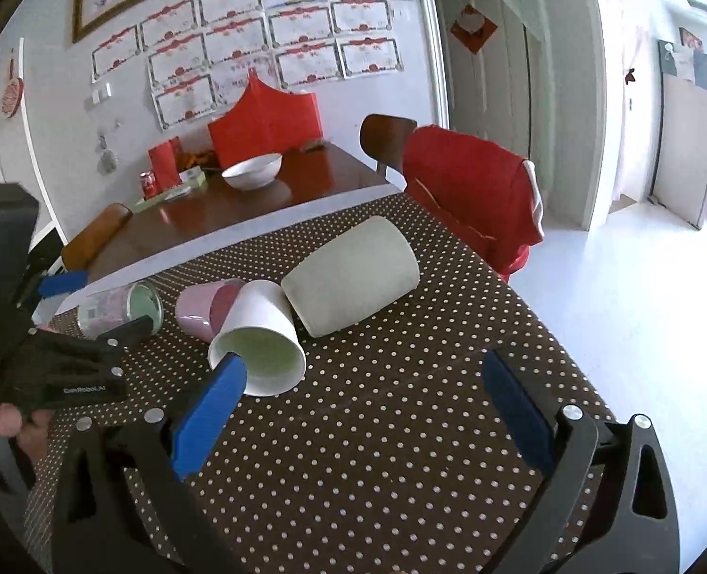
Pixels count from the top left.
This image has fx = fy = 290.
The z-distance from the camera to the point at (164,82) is 816mm.
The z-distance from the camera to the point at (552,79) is 1176mm.
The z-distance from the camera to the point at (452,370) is 218mm.
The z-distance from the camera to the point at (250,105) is 852mm.
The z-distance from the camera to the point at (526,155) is 1720mm.
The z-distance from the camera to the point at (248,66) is 902mm.
